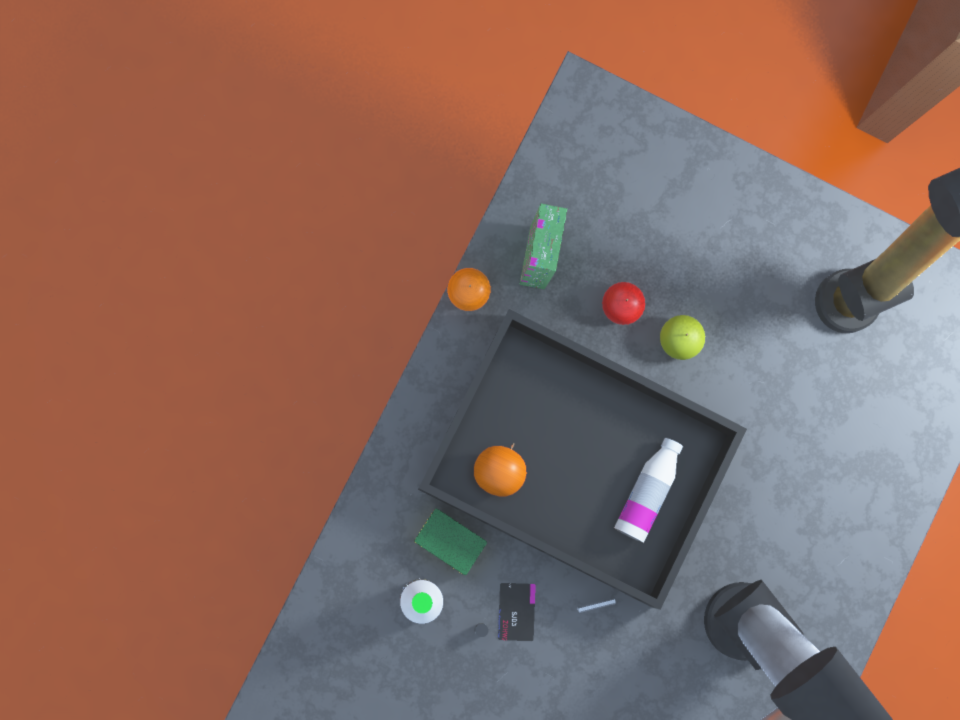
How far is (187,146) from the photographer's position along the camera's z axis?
3228 millimetres

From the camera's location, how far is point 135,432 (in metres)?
3.164

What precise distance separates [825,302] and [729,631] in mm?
535

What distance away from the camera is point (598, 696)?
2.483 m

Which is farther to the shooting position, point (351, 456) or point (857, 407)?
point (351, 456)

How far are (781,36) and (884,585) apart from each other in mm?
1276

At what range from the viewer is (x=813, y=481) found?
2536mm

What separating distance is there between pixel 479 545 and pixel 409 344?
0.815 metres

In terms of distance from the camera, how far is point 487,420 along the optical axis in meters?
2.516

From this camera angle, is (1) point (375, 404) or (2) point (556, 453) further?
(1) point (375, 404)

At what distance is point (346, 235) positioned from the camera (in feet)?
10.586

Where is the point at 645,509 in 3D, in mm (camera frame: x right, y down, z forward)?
(248, 224, 2465)

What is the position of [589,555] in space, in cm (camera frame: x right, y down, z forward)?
(16.7, 29.8, 250.2)

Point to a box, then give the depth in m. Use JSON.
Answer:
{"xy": [543, 246], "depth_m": 2.370}

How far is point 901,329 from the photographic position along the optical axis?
2569 mm

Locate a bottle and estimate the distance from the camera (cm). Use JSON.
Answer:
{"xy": [421, 601], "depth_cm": 235.0}

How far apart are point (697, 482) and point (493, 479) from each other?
32.7 centimetres

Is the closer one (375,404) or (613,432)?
(613,432)

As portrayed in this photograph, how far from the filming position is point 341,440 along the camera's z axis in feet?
10.443
